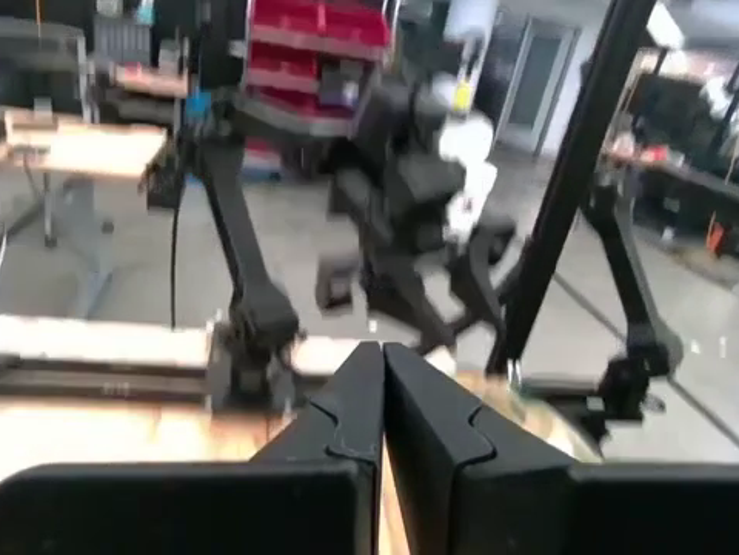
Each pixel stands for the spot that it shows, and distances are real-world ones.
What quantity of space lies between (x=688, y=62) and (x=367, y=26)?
10.538 feet

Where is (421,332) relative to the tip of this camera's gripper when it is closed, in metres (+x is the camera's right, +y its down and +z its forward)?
(0.036, 0.022, 0.275)

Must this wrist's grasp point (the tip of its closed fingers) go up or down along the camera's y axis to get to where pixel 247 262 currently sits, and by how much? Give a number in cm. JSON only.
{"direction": "up", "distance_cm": 3.9}

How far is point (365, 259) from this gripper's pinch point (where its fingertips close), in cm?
28.6

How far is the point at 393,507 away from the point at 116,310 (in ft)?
6.979

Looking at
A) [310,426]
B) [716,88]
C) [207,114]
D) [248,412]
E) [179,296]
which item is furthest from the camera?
[716,88]

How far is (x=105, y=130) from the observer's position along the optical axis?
2209mm

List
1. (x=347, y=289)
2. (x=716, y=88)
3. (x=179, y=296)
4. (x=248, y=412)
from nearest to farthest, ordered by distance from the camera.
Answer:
(x=347, y=289), (x=248, y=412), (x=179, y=296), (x=716, y=88)

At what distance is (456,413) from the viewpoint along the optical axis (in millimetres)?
72

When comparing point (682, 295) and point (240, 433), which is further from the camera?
point (682, 295)

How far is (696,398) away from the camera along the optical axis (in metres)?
2.647

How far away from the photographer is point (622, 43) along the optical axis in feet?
1.830

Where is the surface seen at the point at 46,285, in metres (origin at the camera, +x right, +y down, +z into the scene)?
(-1.620, 0.042, 2.387)

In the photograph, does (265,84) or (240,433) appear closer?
(240,433)

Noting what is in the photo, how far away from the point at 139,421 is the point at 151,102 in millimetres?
3588

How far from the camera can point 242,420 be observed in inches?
26.41

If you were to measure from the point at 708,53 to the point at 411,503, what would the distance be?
20.457ft

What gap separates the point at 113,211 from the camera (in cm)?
333.9

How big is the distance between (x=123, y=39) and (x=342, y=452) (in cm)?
482.3

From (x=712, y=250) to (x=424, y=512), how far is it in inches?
243.86

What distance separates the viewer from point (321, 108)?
423.8cm

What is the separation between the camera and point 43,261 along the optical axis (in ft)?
8.496

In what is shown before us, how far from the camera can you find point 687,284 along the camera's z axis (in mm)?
4233

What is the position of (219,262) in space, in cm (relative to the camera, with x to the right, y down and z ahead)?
(-92.2, -8.9, 299.7)

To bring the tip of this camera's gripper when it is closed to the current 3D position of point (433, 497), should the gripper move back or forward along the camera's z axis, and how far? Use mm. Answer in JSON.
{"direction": "back", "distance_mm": 43}

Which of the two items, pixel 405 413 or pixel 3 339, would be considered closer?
pixel 405 413

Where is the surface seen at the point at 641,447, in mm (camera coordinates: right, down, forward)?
(1156, 727, 2183)
